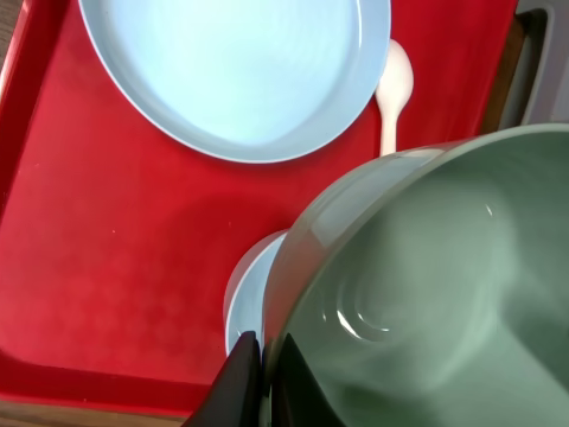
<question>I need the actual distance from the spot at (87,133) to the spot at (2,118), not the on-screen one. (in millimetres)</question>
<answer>approximately 39 millimetres</answer>
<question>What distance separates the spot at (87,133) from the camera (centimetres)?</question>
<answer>approximately 20.5 centimetres</answer>
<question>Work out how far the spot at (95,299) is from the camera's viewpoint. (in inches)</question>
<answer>approximately 8.4 inches</answer>
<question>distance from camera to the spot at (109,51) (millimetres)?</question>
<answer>approximately 197 millimetres</answer>
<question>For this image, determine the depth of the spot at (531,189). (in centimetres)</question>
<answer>approximately 11.7 centimetres</answer>
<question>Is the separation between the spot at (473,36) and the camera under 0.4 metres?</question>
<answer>yep</answer>
